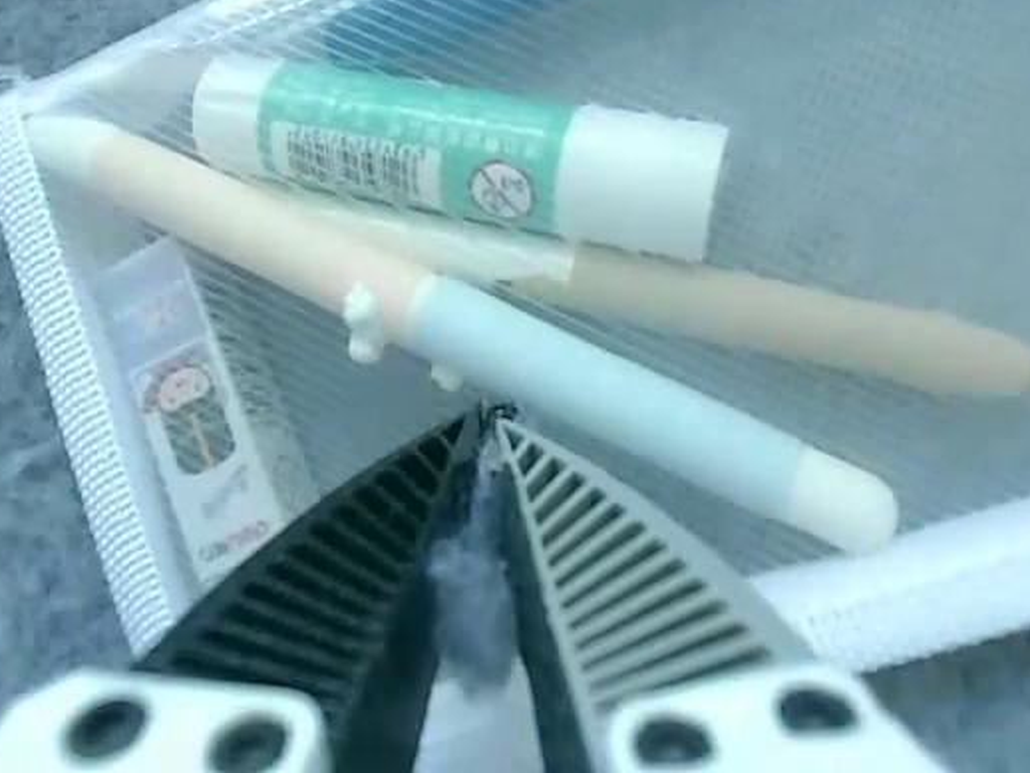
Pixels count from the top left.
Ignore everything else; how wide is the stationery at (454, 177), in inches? 0.9 inches.
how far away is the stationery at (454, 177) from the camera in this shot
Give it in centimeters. 15.3 centimeters.
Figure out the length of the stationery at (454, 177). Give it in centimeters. 9.6 centimeters.
